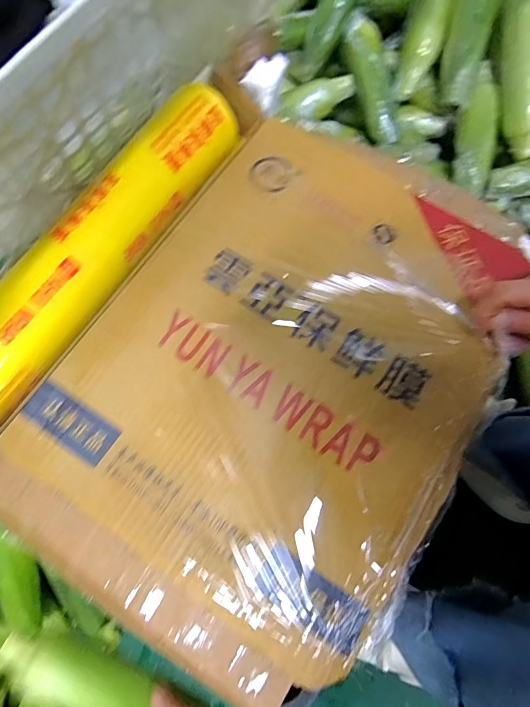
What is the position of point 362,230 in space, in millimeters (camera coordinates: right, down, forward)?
(93, -117, 385)

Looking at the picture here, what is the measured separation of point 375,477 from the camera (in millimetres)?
304

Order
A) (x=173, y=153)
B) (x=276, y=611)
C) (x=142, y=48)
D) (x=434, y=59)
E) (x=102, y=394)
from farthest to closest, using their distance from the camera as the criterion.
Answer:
1. (x=434, y=59)
2. (x=142, y=48)
3. (x=173, y=153)
4. (x=102, y=394)
5. (x=276, y=611)

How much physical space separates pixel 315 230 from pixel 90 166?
283mm

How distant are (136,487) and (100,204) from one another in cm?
27.0

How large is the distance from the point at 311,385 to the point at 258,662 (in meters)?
0.211

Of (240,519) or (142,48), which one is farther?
(142,48)

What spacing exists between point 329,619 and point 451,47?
78.3 cm

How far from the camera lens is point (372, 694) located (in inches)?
19.24

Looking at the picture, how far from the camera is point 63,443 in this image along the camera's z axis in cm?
28.6

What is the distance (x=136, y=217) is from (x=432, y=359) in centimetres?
31.7

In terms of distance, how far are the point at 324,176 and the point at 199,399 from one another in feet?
0.868

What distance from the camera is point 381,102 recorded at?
0.661 m

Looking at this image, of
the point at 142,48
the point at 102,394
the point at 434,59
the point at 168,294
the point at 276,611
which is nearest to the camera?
the point at 276,611

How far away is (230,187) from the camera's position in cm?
39.1

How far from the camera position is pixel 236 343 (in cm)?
33.2

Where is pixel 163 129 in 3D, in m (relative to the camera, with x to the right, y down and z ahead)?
(-0.109, -0.232, 0.402)

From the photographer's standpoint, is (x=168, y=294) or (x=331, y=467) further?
(x=168, y=294)

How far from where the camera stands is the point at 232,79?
0.416m

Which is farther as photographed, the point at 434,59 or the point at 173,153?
the point at 434,59

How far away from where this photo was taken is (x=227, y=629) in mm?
255

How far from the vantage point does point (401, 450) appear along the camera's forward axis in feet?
1.029

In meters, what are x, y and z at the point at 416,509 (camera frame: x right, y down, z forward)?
(0.119, 0.126, 0.299)
